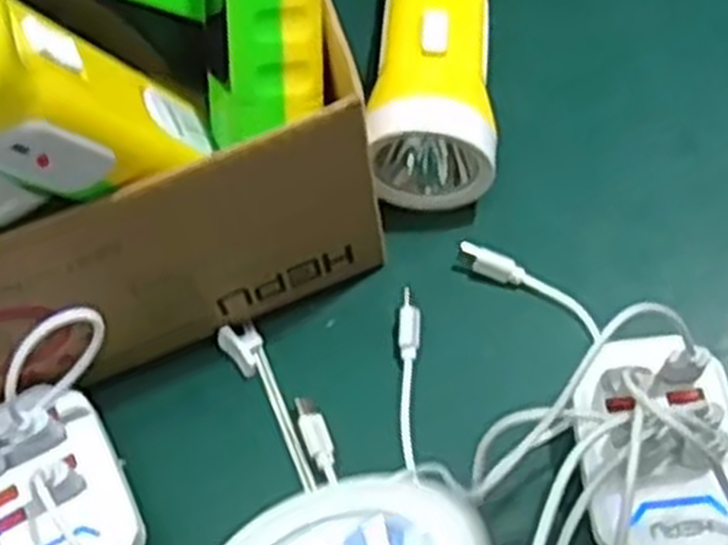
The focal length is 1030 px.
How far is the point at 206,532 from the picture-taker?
36.5cm

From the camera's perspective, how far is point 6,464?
0.35 metres

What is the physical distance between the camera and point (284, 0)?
0.31 m

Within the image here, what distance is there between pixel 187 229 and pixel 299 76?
0.196 feet

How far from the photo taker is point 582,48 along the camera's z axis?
0.44m

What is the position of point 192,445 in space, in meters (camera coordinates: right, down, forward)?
(-0.062, 0.062, 0.380)

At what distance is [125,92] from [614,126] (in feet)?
0.70

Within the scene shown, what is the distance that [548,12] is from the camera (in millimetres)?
453

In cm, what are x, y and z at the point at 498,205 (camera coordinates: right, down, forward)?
(5.4, -2.7, 41.0)

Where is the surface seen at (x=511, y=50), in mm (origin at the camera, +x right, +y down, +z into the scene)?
(65, -99, 445)

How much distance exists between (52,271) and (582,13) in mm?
263

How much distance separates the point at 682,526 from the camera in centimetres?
32.4

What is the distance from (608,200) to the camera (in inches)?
16.02

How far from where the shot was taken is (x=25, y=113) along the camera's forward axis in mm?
243

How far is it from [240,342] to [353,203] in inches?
2.84

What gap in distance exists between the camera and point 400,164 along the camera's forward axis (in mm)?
395

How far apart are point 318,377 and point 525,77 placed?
0.16 metres

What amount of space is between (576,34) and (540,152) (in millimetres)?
65
